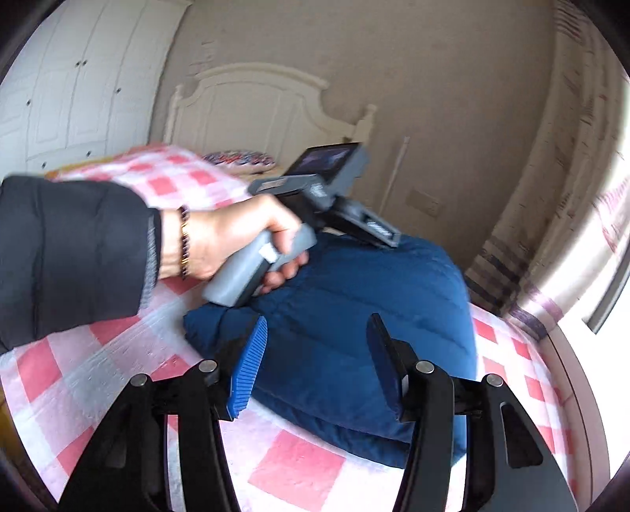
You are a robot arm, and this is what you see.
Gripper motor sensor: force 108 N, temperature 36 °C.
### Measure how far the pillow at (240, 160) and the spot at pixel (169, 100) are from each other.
129 centimeters

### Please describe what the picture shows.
A person's hand holds a grey and black handheld device over a dark blue padded item on a bed with a pink and white checkered cover, with black gripper jaws in the foreground.

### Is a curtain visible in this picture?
Yes, on the right.

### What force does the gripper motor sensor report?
The reported force is 108 N.

